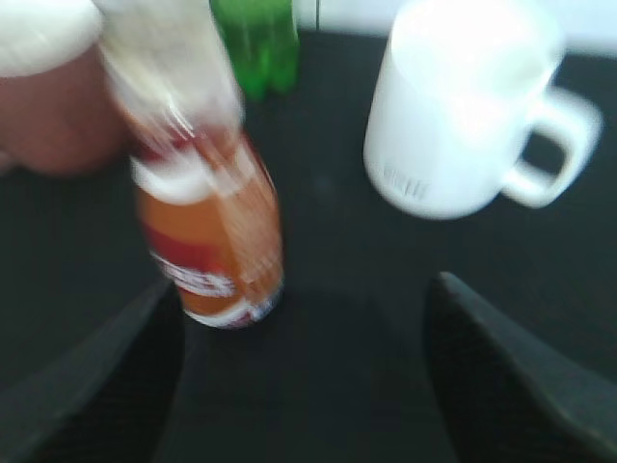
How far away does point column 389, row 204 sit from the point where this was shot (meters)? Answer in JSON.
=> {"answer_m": 0.278}
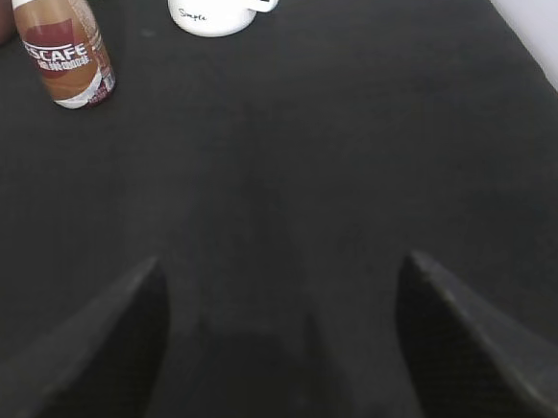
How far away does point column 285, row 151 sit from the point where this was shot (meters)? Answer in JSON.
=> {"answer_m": 0.362}
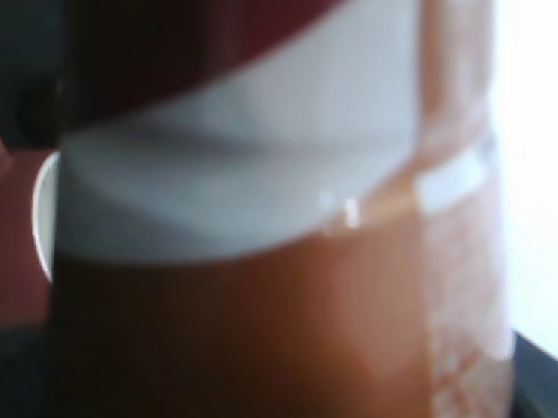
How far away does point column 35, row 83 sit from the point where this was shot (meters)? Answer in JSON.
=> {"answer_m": 0.358}
